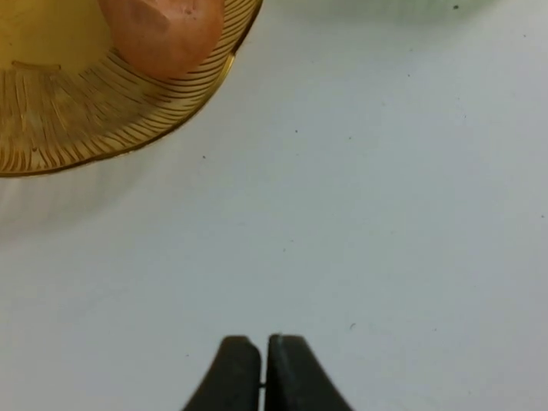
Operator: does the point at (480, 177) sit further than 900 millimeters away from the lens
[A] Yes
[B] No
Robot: B
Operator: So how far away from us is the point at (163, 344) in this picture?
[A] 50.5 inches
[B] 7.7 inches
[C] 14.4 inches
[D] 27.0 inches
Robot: C
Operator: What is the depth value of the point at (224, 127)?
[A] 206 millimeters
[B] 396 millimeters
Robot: B
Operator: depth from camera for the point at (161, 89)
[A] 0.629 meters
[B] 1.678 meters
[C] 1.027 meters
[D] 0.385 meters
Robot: D
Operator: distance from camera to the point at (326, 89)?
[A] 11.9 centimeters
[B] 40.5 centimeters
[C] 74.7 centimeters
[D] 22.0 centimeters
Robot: B
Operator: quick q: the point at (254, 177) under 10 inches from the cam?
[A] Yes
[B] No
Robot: B
